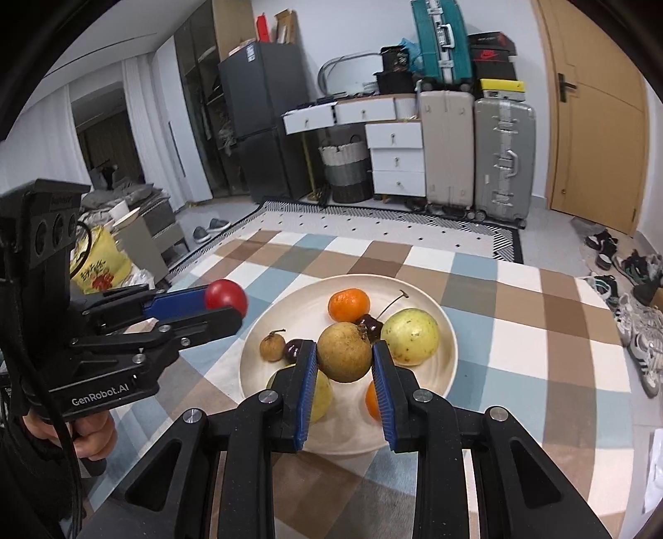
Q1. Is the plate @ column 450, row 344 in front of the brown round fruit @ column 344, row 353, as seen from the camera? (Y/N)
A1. N.

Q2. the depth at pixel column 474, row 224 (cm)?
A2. 143.3 cm.

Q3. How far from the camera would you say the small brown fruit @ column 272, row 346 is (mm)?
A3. The small brown fruit @ column 272, row 346 sits about 241 mm away.

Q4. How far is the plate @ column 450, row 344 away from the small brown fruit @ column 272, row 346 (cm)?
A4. About 16.9 cm, straight-line.

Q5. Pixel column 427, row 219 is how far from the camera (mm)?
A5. Depth: 1558 mm.

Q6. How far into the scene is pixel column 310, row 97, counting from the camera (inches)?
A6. That's 70.7 in.

